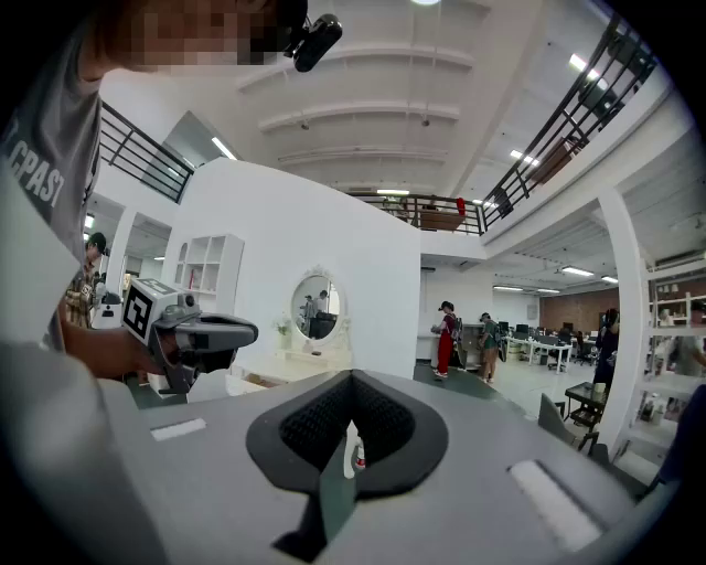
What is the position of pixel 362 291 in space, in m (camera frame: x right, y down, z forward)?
(0.095, 0.040, 1.486)

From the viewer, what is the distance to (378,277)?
58.67 inches

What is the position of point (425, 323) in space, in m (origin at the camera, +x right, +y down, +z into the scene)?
(1.902, 0.942, 4.064)

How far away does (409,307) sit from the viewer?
1.43 m

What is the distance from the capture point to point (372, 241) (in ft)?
5.09

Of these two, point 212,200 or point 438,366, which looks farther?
point 438,366

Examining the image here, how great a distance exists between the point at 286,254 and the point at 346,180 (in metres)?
5.79

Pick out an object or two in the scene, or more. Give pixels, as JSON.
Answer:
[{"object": "mirror", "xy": [313, 307]}]

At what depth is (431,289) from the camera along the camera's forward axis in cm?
415.5

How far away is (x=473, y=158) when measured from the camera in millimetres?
3153

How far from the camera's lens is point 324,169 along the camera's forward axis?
18.280 feet

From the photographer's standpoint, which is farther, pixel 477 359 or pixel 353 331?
pixel 477 359

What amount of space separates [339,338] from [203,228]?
2.60 m

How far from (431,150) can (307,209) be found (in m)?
5.27

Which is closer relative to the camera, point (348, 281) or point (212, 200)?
point (348, 281)

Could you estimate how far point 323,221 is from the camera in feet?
5.41

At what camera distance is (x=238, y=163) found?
208.7 cm

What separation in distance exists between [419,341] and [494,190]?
13.141ft
